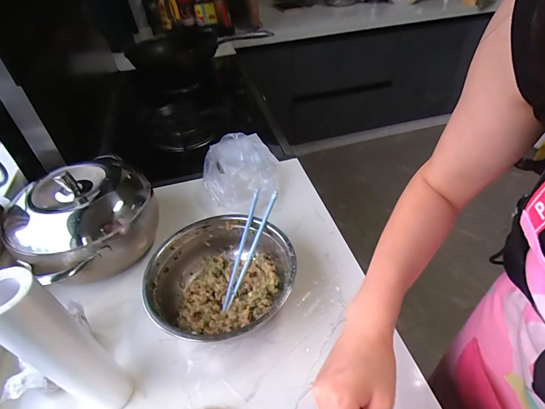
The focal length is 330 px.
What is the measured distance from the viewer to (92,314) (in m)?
0.568

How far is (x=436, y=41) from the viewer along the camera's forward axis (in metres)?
1.857

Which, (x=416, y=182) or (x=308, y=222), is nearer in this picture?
(x=416, y=182)

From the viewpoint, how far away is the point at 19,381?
42.8cm

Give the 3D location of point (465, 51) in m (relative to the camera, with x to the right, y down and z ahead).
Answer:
(1.231, -0.970, 2.080)

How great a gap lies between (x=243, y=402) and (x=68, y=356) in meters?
0.226

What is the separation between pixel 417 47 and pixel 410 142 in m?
0.658

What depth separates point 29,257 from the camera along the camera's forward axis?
1.730 ft

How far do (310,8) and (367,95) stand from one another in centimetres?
64.0

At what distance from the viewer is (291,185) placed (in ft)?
2.492

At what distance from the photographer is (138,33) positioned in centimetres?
151.8

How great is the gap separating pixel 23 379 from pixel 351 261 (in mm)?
502

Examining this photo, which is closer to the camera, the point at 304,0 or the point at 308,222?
the point at 308,222

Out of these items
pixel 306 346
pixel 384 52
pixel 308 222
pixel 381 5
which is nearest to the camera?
pixel 306 346

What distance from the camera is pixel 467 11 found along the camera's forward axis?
1.821 m

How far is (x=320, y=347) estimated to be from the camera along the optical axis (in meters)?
0.501

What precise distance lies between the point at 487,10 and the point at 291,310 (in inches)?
85.13

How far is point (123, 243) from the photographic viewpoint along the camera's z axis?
0.597m

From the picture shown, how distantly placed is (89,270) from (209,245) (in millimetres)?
199

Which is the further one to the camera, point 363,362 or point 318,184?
point 318,184

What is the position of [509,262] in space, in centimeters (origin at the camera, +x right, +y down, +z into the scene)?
(34.6, 8.6, 46.8)

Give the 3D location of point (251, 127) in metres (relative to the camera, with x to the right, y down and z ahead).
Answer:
(-0.134, -0.496, 2.171)

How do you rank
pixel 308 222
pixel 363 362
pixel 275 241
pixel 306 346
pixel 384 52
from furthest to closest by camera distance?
1. pixel 384 52
2. pixel 308 222
3. pixel 275 241
4. pixel 306 346
5. pixel 363 362
